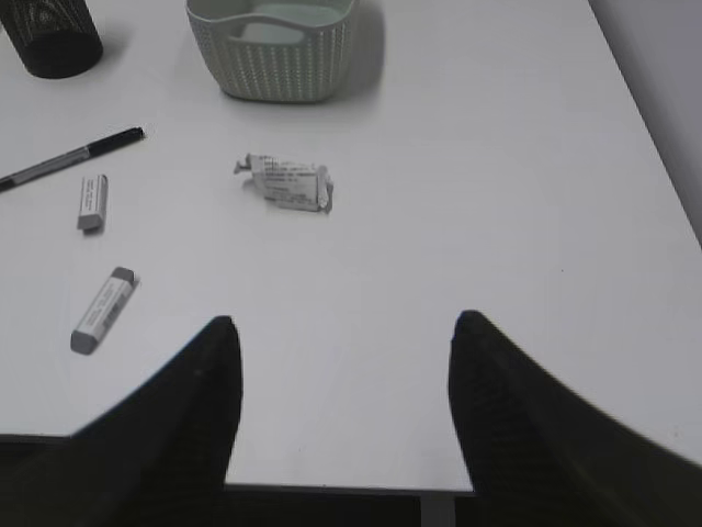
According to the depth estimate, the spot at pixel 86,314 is 15 in from the camera.
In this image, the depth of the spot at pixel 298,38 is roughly 19 in.
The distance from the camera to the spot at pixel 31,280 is 16 in.
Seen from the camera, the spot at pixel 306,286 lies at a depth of 16 in.
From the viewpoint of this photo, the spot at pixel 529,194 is 18 in away.
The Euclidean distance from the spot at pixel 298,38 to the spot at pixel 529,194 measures 9 in.
